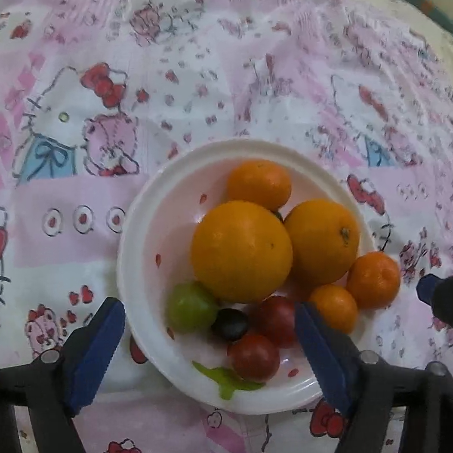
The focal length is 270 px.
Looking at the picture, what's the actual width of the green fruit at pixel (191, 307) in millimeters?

around 30 millimetres

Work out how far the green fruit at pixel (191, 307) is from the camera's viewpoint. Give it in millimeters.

around 150 millimetres

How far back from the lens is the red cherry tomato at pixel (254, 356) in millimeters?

around 145 millimetres

